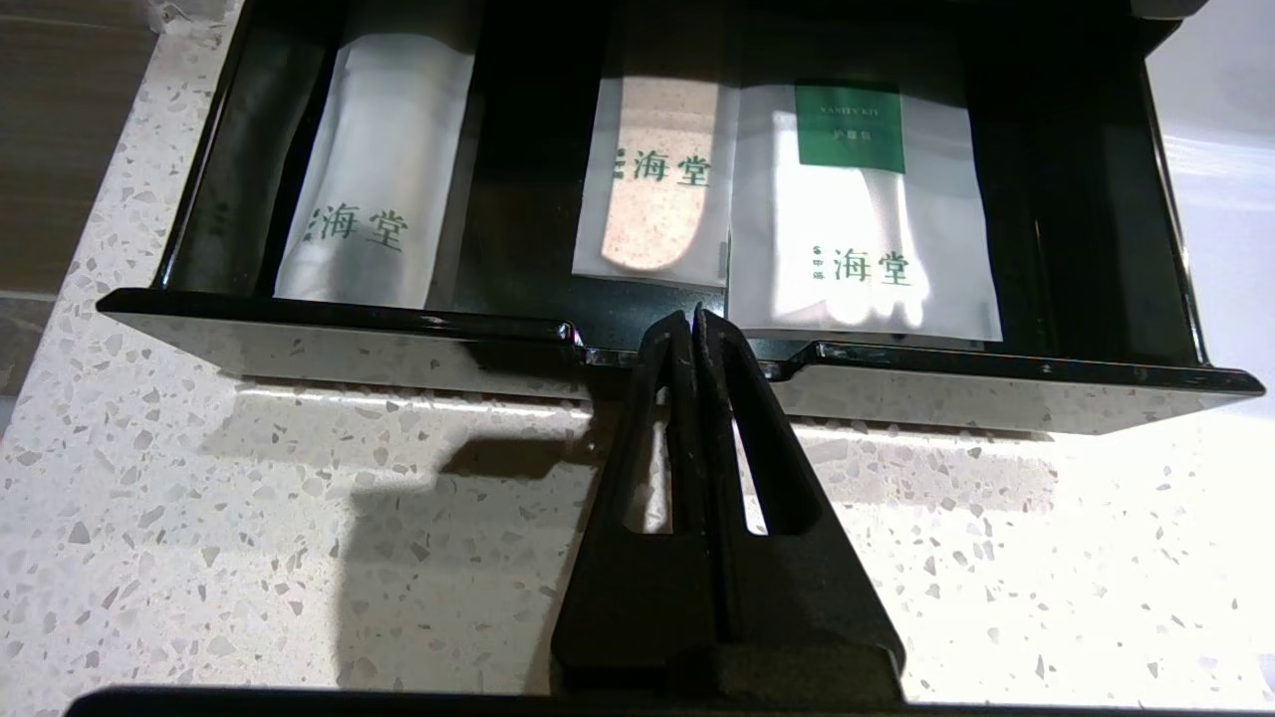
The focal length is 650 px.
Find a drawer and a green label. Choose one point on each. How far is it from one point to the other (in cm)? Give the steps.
Drawer: pixel (524, 330), depth ~ 11.4 cm
Green label: pixel (848, 113), depth ~ 17.2 cm
Difference across the image ~ 9.8 cm
Depth difference = 17.2 - 11.4 = 5.8 cm
Distance = sqrt(difference across the image**2 + depth difference**2) = sqrt(9.8**2 + 5.8**2) = 11.4 cm
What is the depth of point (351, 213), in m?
0.149
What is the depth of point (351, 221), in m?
0.148
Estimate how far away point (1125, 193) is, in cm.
15.0
